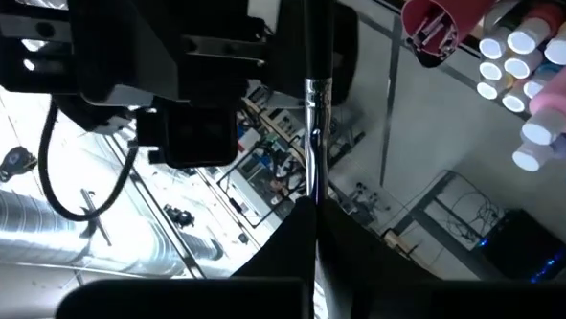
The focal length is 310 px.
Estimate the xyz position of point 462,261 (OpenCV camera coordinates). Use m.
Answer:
(1.547, 0.876, 2.603)

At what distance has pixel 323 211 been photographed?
0.300 ft

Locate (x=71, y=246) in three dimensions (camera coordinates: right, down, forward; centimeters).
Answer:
(-195.5, 80.6, 290.3)

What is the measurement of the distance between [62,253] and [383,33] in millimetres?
3335

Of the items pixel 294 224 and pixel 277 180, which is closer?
pixel 294 224

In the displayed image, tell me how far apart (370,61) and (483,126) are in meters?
1.018

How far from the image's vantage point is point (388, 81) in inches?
101.15

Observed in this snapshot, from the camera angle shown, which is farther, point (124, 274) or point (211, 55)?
point (124, 274)

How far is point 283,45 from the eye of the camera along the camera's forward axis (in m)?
0.151

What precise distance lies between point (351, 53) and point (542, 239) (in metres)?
2.913

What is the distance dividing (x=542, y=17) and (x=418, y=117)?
98.17 inches

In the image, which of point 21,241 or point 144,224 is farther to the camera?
point 144,224

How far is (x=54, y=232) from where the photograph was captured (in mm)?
2786

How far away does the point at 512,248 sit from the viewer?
2.286m

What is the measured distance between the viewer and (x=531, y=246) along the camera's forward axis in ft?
7.432

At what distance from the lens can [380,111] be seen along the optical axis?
312.3 centimetres

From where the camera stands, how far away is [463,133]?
2255 mm
